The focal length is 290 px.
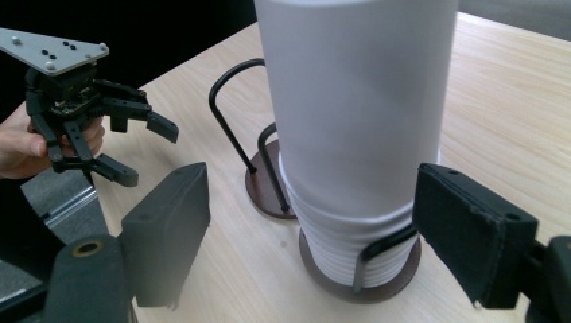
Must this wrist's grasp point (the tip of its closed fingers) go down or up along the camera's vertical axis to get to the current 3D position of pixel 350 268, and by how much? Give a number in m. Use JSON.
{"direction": "down", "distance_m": 0.068}

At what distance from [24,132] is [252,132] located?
234 mm

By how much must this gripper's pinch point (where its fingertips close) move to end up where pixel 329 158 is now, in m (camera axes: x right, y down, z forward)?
(0.010, -0.008, 0.015)

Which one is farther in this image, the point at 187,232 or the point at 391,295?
the point at 391,295

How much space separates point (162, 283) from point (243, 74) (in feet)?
1.46

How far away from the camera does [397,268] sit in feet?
0.74

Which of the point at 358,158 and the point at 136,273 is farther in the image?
the point at 358,158

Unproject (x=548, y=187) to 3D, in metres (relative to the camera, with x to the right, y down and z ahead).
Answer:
(0.248, 0.025, 0.273)

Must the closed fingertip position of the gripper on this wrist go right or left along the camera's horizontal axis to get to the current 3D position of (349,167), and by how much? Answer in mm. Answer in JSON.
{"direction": "right", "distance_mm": 19}

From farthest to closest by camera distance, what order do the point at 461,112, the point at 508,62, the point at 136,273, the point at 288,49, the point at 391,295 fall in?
1. the point at 508,62
2. the point at 461,112
3. the point at 391,295
4. the point at 288,49
5. the point at 136,273

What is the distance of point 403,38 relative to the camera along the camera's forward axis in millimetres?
93

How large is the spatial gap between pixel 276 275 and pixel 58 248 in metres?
0.43

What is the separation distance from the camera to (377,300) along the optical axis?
0.782 ft

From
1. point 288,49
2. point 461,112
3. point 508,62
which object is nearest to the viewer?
point 288,49

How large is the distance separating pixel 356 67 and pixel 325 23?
1.8 cm

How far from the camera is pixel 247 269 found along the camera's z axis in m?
0.28

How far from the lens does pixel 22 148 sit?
10.55 inches

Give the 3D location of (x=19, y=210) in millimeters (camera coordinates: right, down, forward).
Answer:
(-375, 70, 410)

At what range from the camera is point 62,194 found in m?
1.29

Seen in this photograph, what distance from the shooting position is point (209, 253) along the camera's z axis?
30.0cm

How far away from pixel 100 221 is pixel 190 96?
958mm

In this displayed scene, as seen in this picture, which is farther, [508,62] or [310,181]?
[508,62]

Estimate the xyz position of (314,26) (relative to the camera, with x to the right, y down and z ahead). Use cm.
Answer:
(0.9, -4.3, 9.2)

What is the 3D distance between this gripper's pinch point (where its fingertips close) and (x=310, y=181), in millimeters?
31

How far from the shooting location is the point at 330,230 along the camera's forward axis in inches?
6.36

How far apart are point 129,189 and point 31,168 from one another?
101 mm

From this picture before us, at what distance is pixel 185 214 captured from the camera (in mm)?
78
